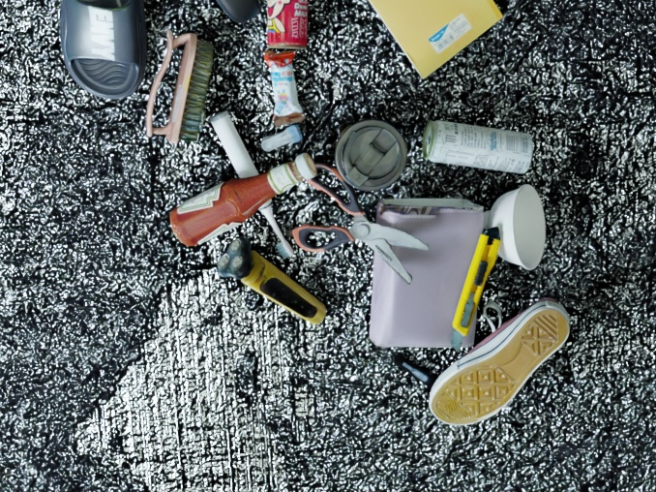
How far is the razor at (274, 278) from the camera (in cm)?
122.2
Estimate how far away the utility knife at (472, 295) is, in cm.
118.8
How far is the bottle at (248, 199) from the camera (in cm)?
118.0
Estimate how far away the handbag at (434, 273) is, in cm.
122.4
